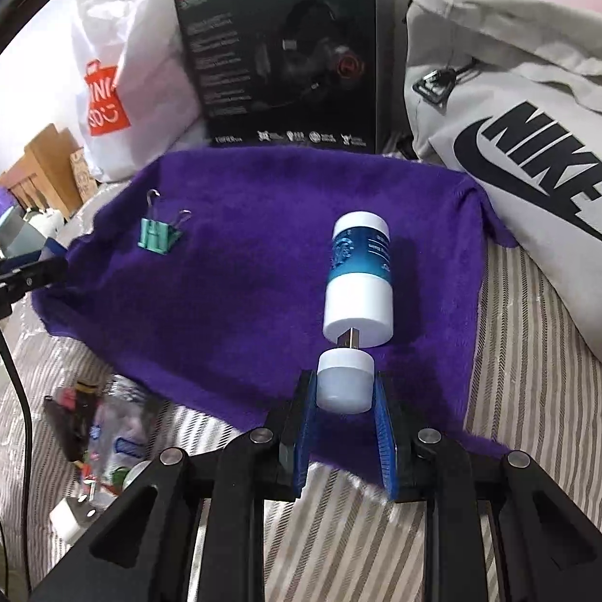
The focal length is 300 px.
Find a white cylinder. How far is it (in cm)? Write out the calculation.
Location: (345, 370)
Endpoints: (344, 414), (346, 348)
Apparent size = sqrt((346 - 344)^2 + (414 - 348)^2) = 66 px
Real size: about 2.7 cm
Depth = focal length * real size / apparent size = 300 * 2.7 / 66 = 12.3 cm
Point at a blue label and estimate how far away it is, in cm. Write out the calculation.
Location: (359, 249)
Endpoints: (332, 253), (389, 254)
Apparent size = sqrt((389 - 332)^2 + (254 - 253)^2) = 57 px
Real size: about 3.2 cm
Depth = focal length * real size / apparent size = 300 * 3.2 / 57 = 16.8 cm
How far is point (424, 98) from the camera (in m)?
0.195
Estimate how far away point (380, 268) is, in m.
0.153
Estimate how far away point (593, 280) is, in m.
0.129
